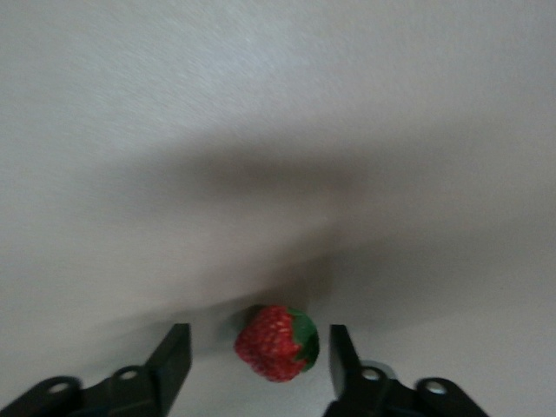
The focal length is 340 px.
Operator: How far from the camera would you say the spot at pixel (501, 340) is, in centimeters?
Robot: It's 17.4 cm away.
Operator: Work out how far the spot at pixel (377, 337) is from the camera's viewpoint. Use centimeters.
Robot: Roughly 16.8 cm.
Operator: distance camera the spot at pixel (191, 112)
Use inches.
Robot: Roughly 5.3 in from the viewpoint.
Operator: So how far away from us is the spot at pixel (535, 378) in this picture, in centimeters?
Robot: Its depth is about 18.2 cm.
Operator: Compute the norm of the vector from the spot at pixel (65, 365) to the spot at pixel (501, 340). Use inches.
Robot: Somewhere around 8.6 in.
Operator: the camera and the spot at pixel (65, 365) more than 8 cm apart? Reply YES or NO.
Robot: YES
